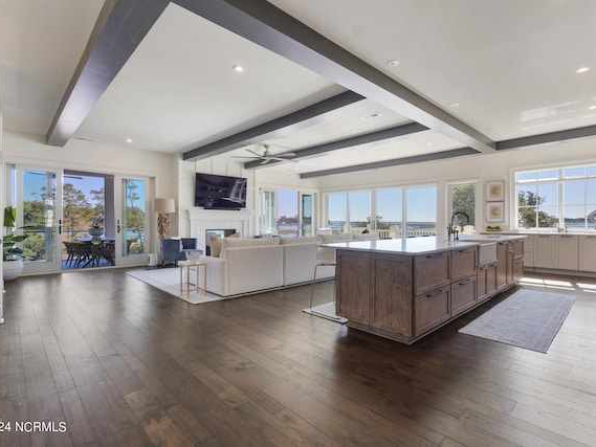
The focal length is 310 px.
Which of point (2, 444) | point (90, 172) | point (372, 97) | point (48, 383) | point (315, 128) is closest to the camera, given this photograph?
point (2, 444)

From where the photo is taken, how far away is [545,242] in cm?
649

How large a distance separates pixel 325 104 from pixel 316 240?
2.32 metres

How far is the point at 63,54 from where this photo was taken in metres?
3.47

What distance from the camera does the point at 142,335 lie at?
313cm

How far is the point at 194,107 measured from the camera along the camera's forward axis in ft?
15.9

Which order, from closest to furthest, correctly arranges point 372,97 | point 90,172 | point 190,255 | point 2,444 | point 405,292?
1. point 2,444
2. point 405,292
3. point 372,97
4. point 190,255
5. point 90,172

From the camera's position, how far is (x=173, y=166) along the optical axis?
8265 millimetres

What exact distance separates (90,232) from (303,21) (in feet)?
26.2

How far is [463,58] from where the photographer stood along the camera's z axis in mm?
3123

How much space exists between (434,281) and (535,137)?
188 inches

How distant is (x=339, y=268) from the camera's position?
3.41m

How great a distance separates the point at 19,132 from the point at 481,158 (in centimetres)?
1025

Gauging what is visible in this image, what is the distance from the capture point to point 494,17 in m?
2.50

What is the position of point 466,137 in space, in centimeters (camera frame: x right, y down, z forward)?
(297, -151, 544)

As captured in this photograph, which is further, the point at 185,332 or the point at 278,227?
the point at 278,227

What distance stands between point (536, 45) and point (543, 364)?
9.33ft

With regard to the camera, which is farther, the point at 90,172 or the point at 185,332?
the point at 90,172

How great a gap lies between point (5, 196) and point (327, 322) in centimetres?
668

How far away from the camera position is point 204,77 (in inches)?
151

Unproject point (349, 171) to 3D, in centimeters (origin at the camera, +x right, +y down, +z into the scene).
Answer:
(163, -165, 989)

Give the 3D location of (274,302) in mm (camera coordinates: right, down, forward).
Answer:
(-312, 1079, 4341)

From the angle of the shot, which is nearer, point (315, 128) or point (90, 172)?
point (315, 128)
